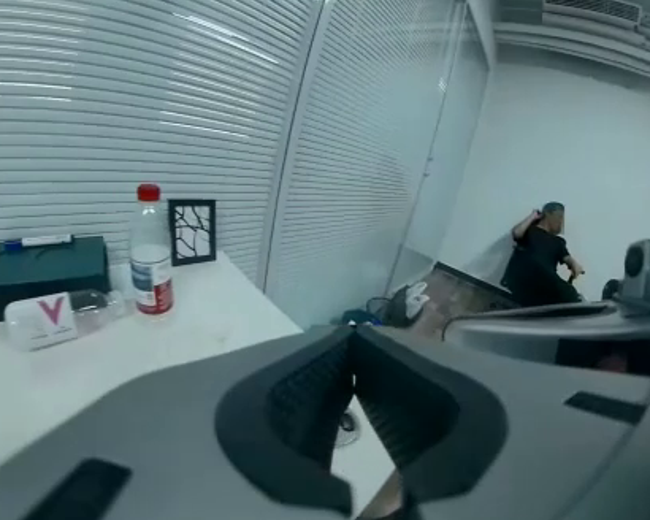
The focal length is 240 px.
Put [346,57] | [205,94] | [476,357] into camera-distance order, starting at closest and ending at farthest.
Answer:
1. [476,357]
2. [205,94]
3. [346,57]

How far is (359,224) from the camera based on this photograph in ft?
3.617

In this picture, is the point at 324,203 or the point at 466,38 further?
the point at 466,38

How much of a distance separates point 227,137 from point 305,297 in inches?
27.83

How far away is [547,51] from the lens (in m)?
1.249

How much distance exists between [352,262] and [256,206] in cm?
64.5

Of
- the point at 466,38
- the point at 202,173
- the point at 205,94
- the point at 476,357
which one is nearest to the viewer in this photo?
the point at 476,357

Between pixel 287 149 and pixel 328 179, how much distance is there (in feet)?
0.766

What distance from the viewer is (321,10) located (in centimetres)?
45.5

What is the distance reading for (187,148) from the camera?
47.8cm

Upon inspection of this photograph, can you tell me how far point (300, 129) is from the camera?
62.8 cm

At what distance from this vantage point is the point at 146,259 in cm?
30.4

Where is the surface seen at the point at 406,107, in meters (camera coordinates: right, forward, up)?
(0.389, 0.962, 0.741)

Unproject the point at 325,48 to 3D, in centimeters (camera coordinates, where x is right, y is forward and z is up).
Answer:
(-1.7, 55.0, 63.3)

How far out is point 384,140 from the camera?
0.960m

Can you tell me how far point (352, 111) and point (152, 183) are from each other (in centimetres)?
67.9

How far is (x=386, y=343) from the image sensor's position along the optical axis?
0.095 m

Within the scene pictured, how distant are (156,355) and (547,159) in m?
2.965

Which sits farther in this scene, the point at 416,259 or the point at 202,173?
the point at 416,259

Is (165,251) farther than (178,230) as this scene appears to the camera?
No

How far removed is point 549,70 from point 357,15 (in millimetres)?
2582

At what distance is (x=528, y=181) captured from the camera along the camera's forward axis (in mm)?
1792

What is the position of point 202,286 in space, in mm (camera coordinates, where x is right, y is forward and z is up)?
(-259, 494, -61)
